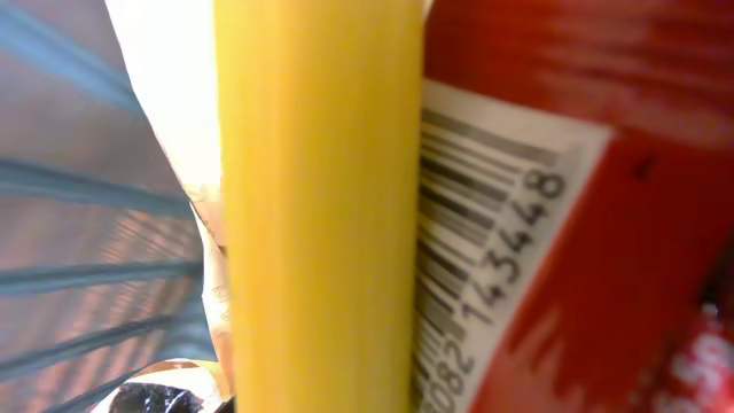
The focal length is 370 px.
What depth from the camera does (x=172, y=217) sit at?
194 mm

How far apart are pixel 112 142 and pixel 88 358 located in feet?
0.366

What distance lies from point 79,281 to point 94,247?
0.016 m

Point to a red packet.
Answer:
[551,207]

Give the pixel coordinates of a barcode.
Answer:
[483,230]

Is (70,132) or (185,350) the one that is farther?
(185,350)

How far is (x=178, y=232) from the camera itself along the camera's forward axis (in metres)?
0.203

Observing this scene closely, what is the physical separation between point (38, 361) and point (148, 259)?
0.189 feet

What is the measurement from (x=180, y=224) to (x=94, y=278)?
5.0 cm

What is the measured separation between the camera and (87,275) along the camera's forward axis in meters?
0.157

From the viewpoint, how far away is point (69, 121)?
0.403 feet

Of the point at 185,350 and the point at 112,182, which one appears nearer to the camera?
the point at 112,182

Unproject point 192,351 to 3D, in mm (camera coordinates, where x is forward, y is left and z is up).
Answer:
(240, 114, -93)

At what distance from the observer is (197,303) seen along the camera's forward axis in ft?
0.782

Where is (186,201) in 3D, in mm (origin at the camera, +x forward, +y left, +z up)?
(200, 98, 3)

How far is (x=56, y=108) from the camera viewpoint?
0.118m

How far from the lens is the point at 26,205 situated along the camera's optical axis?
0.397 ft

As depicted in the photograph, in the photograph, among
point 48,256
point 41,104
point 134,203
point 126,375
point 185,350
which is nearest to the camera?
point 41,104

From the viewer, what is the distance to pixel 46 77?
112 millimetres
